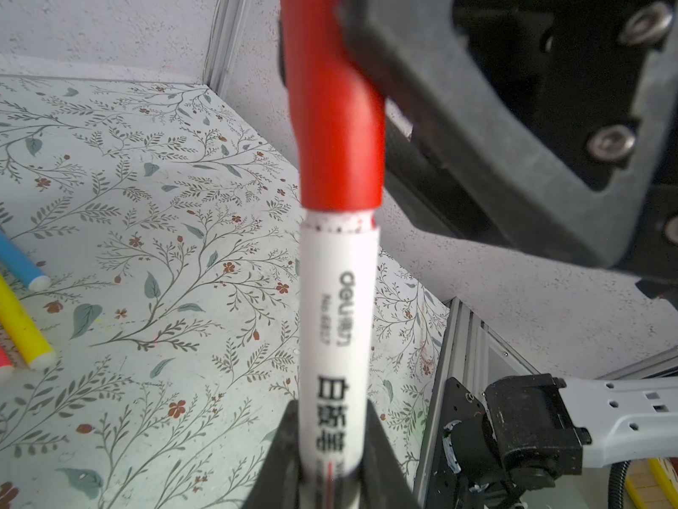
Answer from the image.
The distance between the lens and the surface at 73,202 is 31 centimeters.
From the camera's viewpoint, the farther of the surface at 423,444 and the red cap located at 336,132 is the surface at 423,444.
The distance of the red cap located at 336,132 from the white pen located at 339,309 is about 3 centimeters.
